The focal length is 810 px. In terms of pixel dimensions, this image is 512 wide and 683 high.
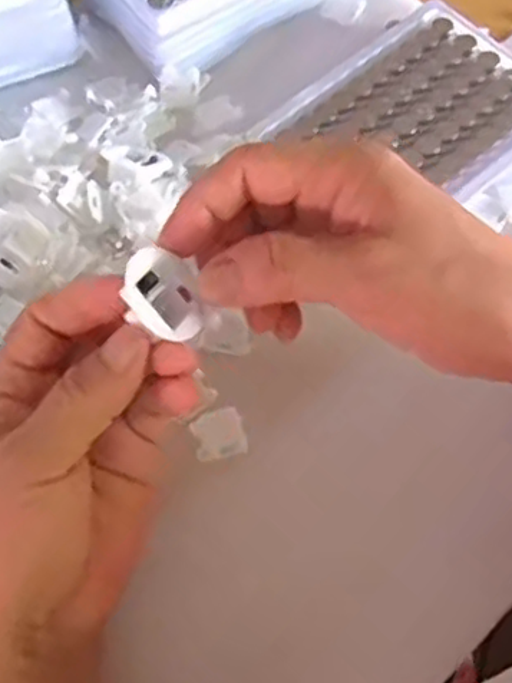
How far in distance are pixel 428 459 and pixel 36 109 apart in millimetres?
257

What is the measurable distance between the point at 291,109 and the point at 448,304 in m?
0.171

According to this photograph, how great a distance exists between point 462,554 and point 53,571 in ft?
0.534

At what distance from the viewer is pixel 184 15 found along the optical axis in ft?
1.295

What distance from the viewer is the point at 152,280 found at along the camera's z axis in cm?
26.8

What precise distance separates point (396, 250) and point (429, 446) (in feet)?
0.363

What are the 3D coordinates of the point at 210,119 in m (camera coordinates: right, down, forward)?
(-0.023, -0.111, 0.404)

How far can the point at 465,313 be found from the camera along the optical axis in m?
0.256

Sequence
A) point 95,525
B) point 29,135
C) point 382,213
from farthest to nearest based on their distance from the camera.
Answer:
point 29,135
point 95,525
point 382,213

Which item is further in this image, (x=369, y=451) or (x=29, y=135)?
(x=29, y=135)

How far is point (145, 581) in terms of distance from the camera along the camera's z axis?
1.026ft

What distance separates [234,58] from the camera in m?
0.417

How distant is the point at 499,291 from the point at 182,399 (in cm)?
10.9

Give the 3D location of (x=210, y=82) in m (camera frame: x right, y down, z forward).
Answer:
(-0.023, -0.133, 0.413)

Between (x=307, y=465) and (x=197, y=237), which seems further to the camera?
(x=307, y=465)

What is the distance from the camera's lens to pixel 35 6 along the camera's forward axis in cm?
39.0

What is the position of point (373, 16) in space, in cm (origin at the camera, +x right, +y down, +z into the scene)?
(6.3, -17.4, 42.8)

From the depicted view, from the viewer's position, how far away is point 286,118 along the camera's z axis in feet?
1.262

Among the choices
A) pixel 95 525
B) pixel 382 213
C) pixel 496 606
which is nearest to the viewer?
pixel 382 213

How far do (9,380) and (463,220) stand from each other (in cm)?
16.4

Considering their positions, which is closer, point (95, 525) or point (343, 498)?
point (95, 525)

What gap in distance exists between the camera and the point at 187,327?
0.272 meters

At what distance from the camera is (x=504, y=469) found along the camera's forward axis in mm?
324
